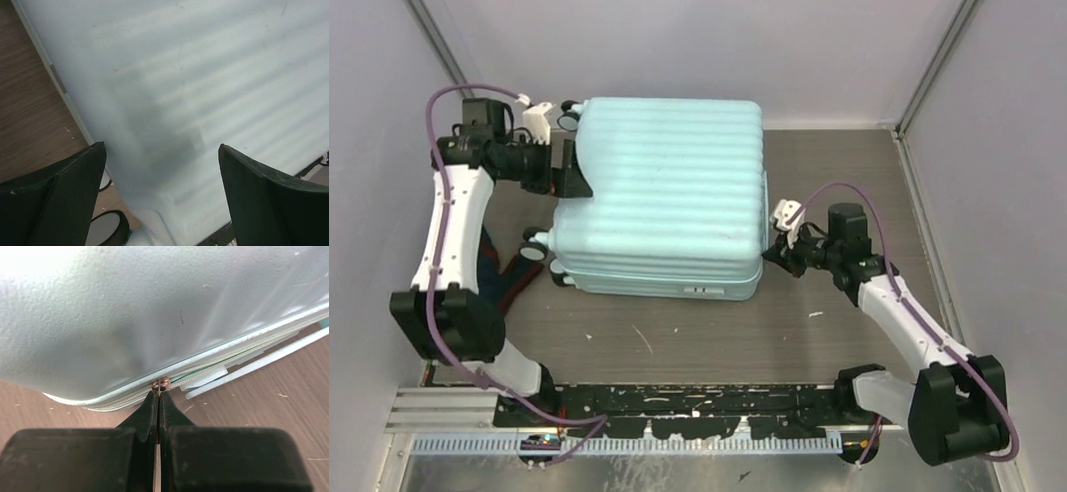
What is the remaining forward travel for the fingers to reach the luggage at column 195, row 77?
4.7 cm
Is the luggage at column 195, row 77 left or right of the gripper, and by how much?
2.6 cm right
